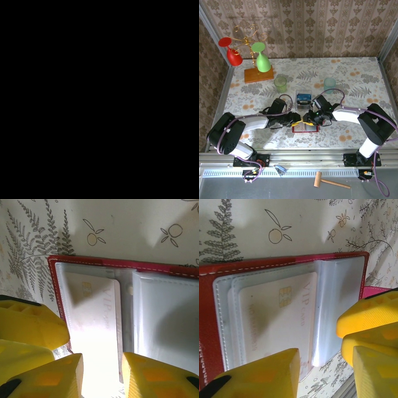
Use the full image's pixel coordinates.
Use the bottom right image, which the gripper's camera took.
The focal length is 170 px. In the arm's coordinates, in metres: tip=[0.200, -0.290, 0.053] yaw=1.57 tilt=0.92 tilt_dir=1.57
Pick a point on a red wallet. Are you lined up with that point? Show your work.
Red wallet: at (199, 318)
Going straight down, the gripper lands at: (289, 334)
Offset right in the picture ≈ -0.041 m
Offset up in the picture ≈ 0.033 m
Picture right, in the arm's axes = (cos(yaw), sin(yaw)) = (cos(1.57), sin(1.57)) = (0.001, 1.000)
Picture up, in the arm's axes = (-sin(yaw), cos(yaw)) = (-1.000, 0.001)
Move = offset right * picture right + offset up * picture up = -0.041 * (0.001, 1.000) + 0.033 * (-1.000, 0.001) = (-0.033, -0.041) m
New position = tip + move = (0.200, -0.290) + (-0.033, -0.041) = (0.167, -0.331) m
Distance to move = sqrt((-0.033)^2 + (-0.041)^2) = 0.053 m
Lined up (within 0.02 m)? 0.053 >= 0.02, so no
